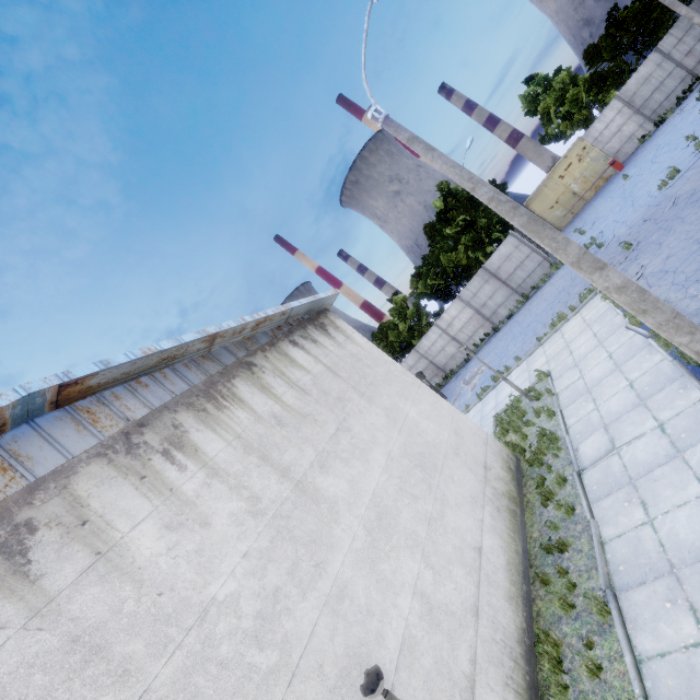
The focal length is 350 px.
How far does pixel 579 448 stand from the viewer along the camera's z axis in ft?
29.8

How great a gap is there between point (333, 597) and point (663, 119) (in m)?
35.3

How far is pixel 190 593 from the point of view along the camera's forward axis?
443 centimetres

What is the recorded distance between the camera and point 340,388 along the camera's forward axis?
9.03m

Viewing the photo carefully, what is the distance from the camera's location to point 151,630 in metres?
4.00

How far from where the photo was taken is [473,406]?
18453 millimetres

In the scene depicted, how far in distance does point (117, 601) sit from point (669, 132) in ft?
107

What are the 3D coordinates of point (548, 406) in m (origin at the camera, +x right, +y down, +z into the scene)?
(6.48, 1.84, 11.42)

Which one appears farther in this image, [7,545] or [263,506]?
[263,506]

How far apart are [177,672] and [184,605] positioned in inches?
24.5

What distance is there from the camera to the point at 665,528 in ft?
19.3

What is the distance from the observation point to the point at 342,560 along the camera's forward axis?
5.76 meters

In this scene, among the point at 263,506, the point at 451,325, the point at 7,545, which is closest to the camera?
the point at 7,545

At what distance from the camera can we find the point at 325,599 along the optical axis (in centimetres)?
519

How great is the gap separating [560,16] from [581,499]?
367 ft

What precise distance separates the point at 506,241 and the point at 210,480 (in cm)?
2430

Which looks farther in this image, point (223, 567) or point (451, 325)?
point (451, 325)

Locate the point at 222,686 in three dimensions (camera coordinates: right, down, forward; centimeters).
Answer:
(-145, 382, 397)

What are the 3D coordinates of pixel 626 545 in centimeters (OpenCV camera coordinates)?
(495, 350, 627)

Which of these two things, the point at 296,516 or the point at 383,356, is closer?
the point at 296,516

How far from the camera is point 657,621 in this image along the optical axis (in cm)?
509

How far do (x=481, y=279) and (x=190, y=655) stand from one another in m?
25.8

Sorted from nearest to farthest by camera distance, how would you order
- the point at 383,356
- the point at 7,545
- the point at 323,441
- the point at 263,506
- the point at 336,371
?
the point at 7,545
the point at 263,506
the point at 323,441
the point at 336,371
the point at 383,356
